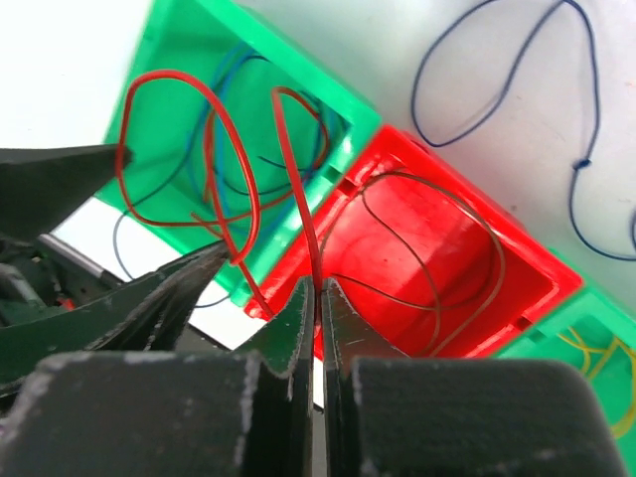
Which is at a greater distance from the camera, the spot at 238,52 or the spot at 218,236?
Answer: the spot at 218,236
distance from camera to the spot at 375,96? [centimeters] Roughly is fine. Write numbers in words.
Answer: twenty-five centimetres
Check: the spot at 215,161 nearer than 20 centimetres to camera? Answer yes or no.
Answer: no
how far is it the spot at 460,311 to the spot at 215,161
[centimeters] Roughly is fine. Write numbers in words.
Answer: twenty centimetres
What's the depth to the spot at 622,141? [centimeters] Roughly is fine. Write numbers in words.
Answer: twenty-two centimetres
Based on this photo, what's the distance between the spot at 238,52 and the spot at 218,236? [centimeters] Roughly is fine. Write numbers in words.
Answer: thirteen centimetres
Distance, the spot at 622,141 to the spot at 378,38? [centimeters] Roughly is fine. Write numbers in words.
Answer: fifteen centimetres
